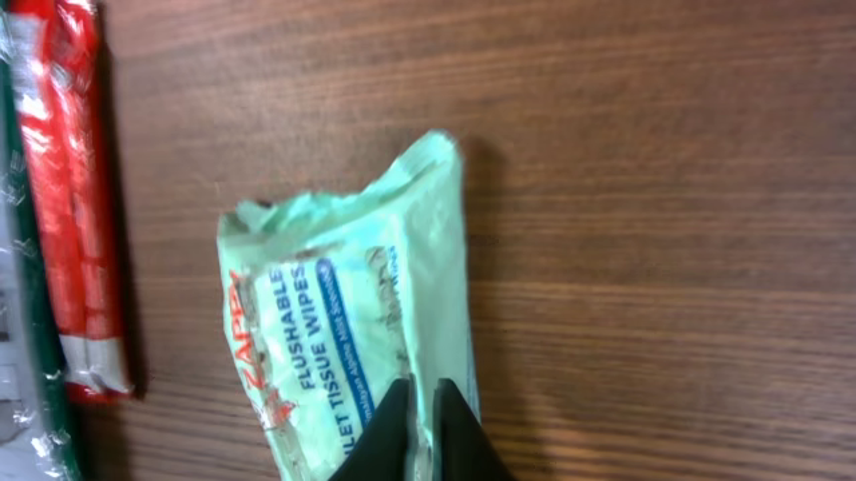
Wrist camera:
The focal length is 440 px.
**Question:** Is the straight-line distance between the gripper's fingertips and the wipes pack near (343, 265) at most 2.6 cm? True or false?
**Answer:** False

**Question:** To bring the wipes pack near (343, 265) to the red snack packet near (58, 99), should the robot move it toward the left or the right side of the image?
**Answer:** left

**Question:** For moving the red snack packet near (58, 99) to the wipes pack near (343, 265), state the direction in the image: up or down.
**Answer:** down

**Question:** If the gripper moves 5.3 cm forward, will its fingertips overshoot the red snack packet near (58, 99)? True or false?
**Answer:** False

